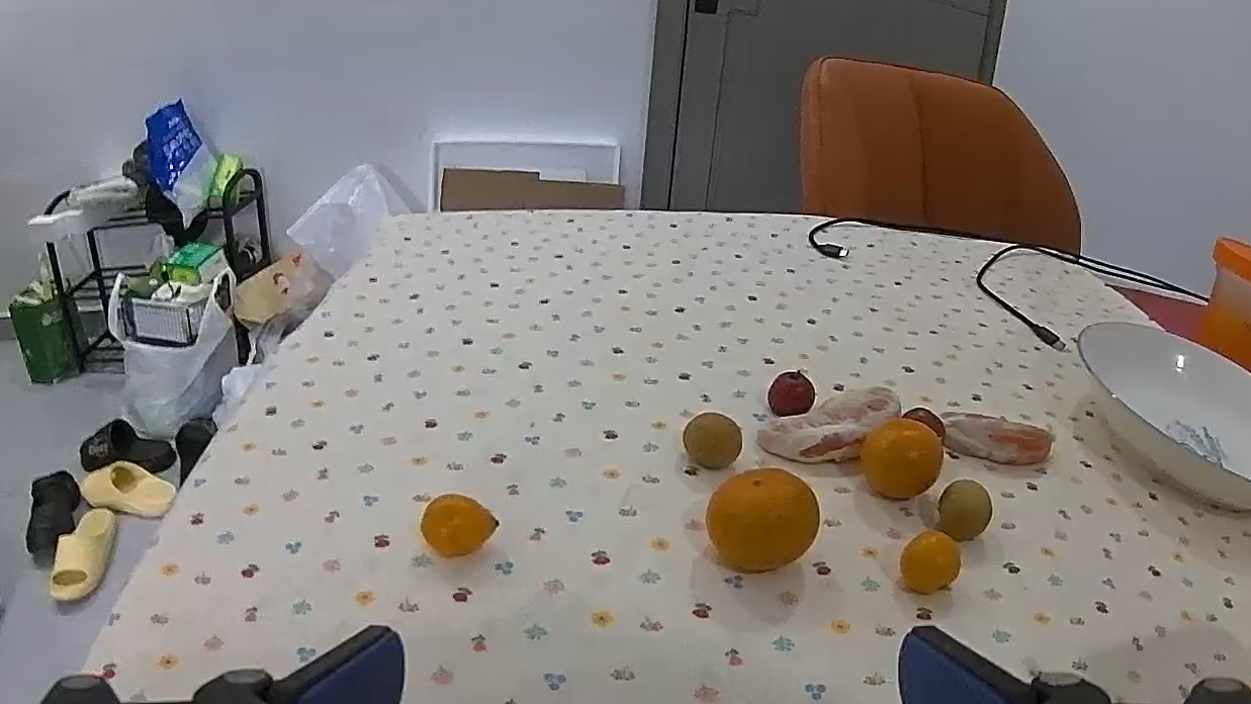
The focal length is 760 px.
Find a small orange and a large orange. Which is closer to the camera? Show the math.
Small orange: pixel (902, 456), depth ≈ 32.5 cm
Large orange: pixel (762, 515), depth ≈ 27.8 cm
Compare the depths: 27.8 < 32.5
Answer: large orange
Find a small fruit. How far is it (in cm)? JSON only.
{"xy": [929, 561], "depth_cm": 28.3}
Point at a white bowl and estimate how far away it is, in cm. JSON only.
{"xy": [1177, 406], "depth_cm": 44.3}
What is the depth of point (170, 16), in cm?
135.2
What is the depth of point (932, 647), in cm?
12.5
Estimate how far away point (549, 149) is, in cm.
168.9
